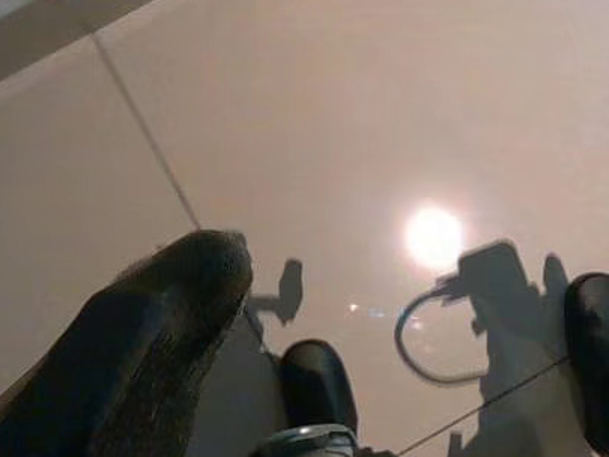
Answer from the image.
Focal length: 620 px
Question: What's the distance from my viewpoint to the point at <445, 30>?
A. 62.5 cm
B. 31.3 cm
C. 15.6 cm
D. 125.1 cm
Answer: A

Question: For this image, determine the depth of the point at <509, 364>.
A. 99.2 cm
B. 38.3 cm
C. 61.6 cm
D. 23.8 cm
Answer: C

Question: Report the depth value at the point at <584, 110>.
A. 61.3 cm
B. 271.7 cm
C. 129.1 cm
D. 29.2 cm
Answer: A

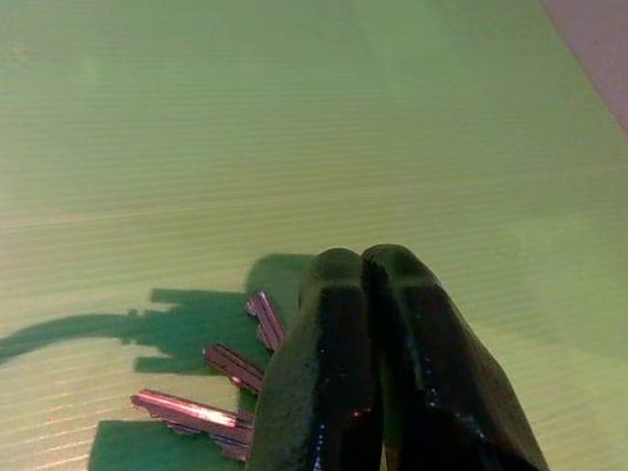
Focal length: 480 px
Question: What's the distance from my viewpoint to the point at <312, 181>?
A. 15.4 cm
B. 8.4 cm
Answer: A

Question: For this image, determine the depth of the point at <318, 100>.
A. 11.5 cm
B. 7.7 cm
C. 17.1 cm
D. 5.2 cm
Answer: C

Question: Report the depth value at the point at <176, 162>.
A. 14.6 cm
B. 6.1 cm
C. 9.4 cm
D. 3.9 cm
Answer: A

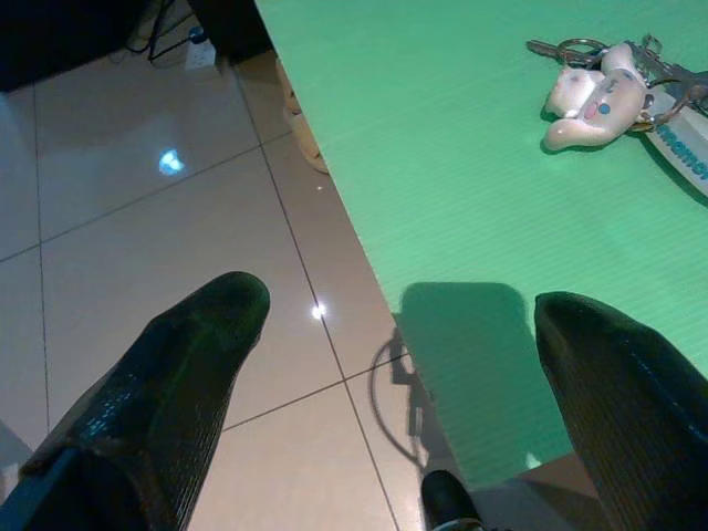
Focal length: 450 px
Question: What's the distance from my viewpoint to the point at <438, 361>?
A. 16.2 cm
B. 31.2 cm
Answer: A

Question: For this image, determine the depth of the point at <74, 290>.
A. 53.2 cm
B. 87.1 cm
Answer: B

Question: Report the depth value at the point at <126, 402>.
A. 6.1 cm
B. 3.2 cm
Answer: A

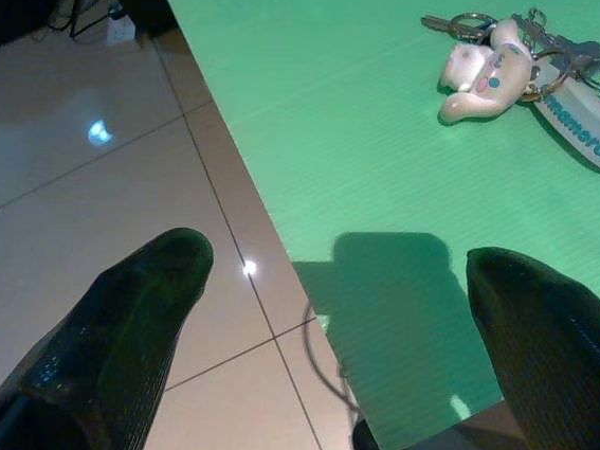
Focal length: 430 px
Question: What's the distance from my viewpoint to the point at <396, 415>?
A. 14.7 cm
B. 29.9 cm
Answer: A

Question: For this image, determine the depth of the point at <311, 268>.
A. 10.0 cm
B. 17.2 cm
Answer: B

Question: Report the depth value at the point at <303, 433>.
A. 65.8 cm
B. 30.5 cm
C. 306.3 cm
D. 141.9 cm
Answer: A

